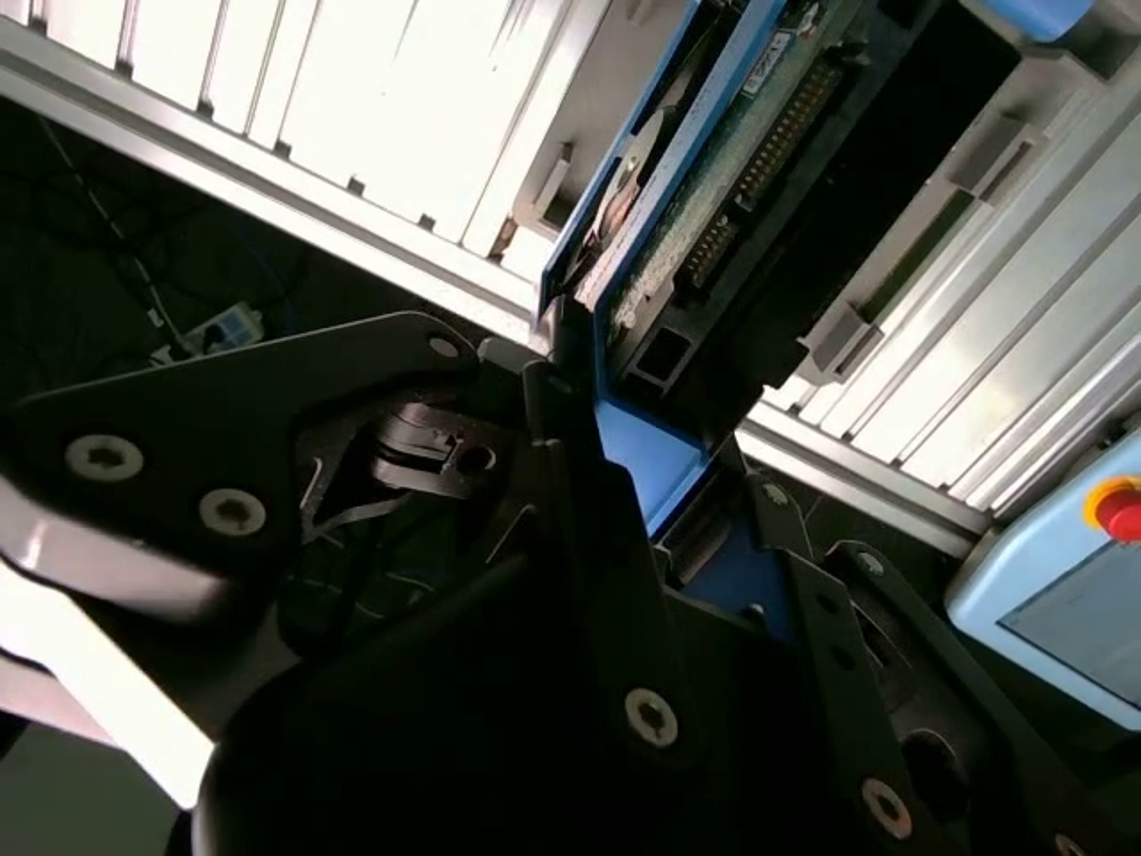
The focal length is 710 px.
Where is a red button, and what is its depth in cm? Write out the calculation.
Pixel: (1118, 509)
Endpoints: (1117, 491), (1117, 539)
Size in the image = 539 - 491 = 48 px
Physical size ≈ 2.7 cm
Distance from the camera = focal length × physical size / size in the image = 710 × 2.7 / 48 = 39.9 cm
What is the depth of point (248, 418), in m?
0.079
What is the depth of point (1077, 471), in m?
0.416
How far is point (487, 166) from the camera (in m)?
0.358
